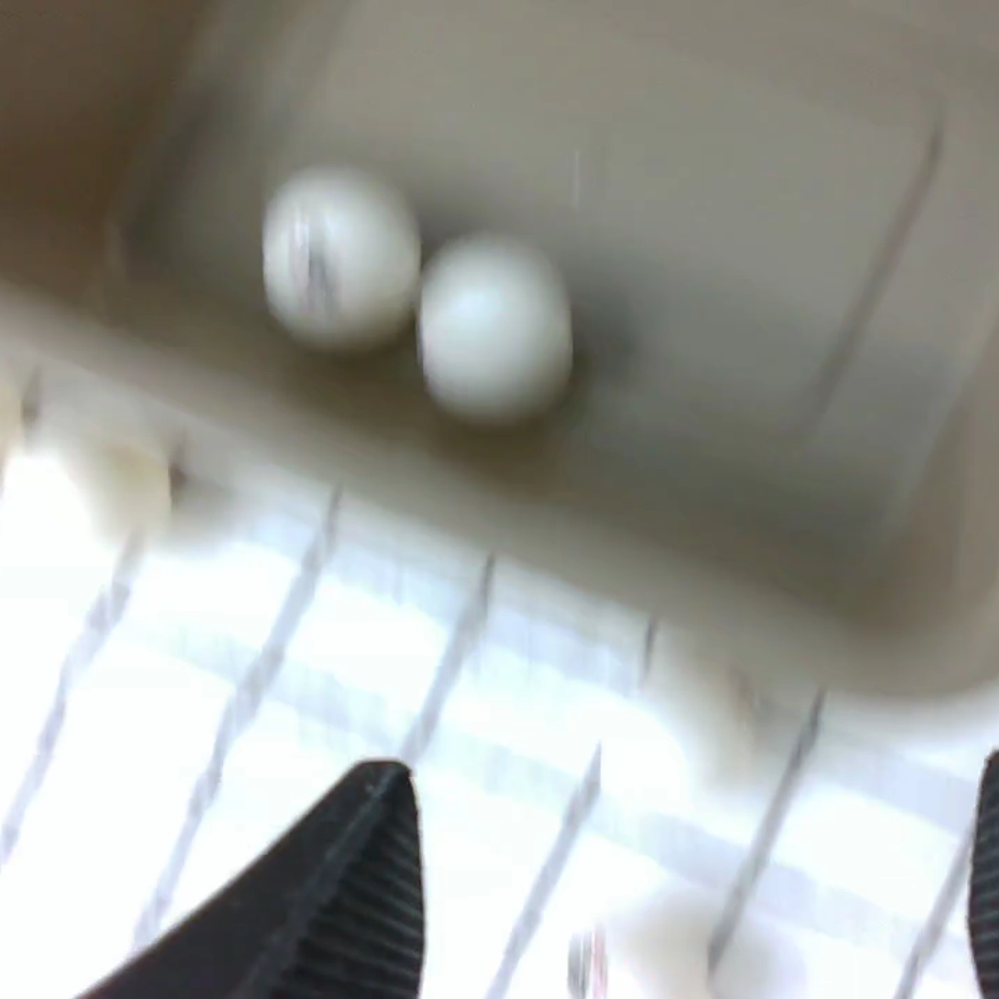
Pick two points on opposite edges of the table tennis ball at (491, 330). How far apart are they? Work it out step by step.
True size ≈ 3.7 cm
Edges: (419, 330), (570, 330)
Size in the image = 570 - 419 = 151 px
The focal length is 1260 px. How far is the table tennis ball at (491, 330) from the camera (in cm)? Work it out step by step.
Depth = focal length × true size / size in the image = 1260 × 3.7 / 151 = 30.9 cm
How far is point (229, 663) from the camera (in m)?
0.341
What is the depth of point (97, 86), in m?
0.338
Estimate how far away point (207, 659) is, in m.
0.342
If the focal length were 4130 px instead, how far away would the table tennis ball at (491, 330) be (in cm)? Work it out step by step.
Depth = focal length × true size / size in the image = 4130 × 3.7 / 151 = 101.2 cm
